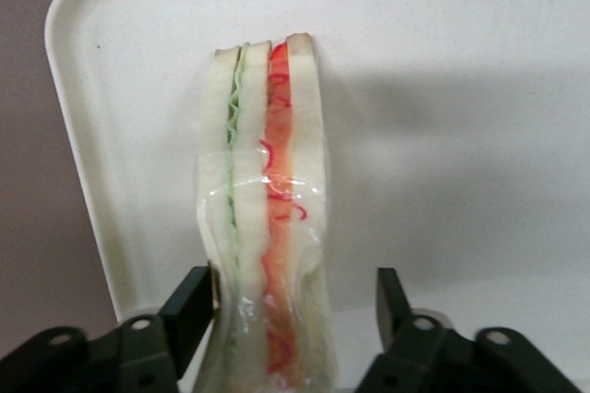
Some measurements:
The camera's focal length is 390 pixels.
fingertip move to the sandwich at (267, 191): Left 8 mm; up 43 mm; back 18 mm.
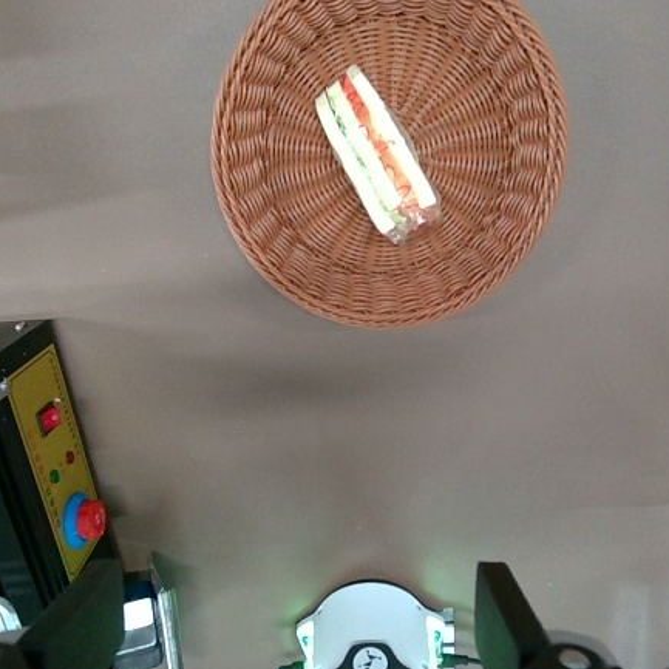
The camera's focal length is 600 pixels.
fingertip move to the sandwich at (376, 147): Right 35 mm; up 178 mm; forward 329 mm.
